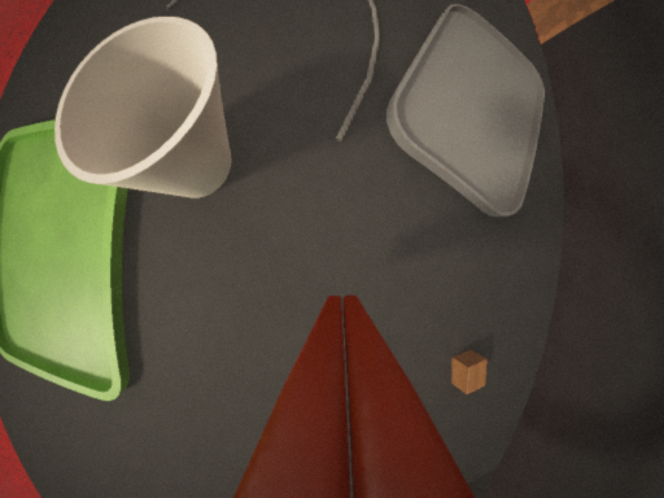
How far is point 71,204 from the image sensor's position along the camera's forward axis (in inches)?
5.60

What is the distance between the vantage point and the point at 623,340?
207mm

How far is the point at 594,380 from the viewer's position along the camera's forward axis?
0.773ft

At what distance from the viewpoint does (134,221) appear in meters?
0.158

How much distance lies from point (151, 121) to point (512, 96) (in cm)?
32.5

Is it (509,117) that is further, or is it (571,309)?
(571,309)

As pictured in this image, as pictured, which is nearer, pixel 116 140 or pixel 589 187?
pixel 116 140

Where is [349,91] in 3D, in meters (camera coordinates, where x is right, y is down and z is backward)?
(0.013, -0.120, -0.186)

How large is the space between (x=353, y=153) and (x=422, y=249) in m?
0.088

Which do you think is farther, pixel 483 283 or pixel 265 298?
pixel 483 283

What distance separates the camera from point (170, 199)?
163mm

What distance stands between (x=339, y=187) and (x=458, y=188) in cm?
9.8

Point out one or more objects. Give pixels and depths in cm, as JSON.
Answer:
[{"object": "block", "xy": [468, 371], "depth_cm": 18.7}, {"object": "cup", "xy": [147, 110], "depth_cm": 11.2}, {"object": "tray", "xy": [471, 110], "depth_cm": 20.5}]

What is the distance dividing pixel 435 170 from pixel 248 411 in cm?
23.6

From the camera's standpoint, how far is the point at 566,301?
12.86 inches

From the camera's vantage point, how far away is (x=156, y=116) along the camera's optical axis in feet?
0.397

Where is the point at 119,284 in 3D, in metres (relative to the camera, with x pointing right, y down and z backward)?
(-0.152, 0.026, -0.154)

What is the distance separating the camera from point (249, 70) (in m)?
0.170
